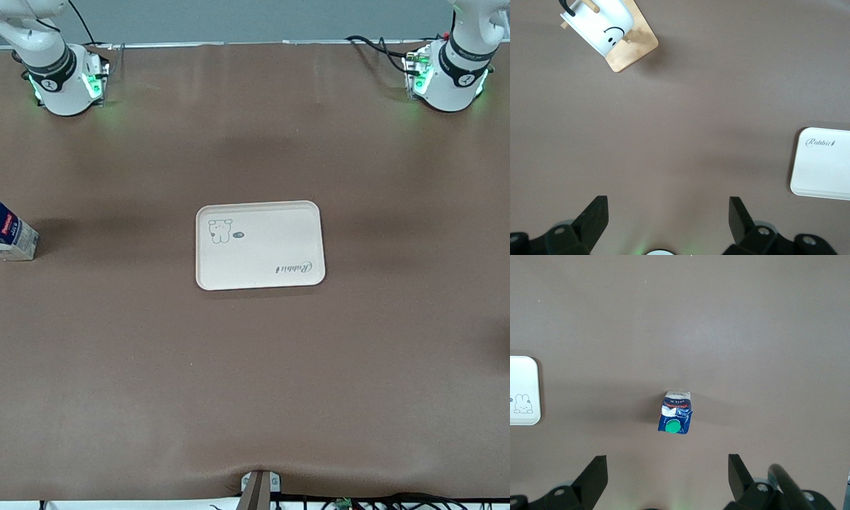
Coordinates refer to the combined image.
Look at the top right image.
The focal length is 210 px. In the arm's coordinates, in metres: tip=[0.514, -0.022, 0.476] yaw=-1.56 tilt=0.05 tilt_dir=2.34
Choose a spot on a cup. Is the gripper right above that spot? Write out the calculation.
Cup: pixel (601, 24)
Spot straight below the gripper: (684, 129)
Gap right in the image: about -0.125 m
Gap up in the image: about 0.212 m
Image right, in the arm's axes = (cos(yaw), sin(yaw)) = (cos(-1.56), sin(-1.56)) = (0.011, -1.000)
Image up, in the arm's axes = (-sin(yaw), cos(yaw)) = (1.000, 0.011)
Move = gap right * image right + gap up * image up = -0.125 * (0.011, -1.000) + 0.212 * (1.000, 0.011) = (0.211, 0.127) m
New position = tip + move = (0.514, -0.022) + (0.211, 0.127) = (0.725, 0.105) m
Distance to move = sqrt(0.211^2 + 0.127^2) = 0.246 m
Lined up (within 0.02 m)? 0.246 >= 0.02, so no
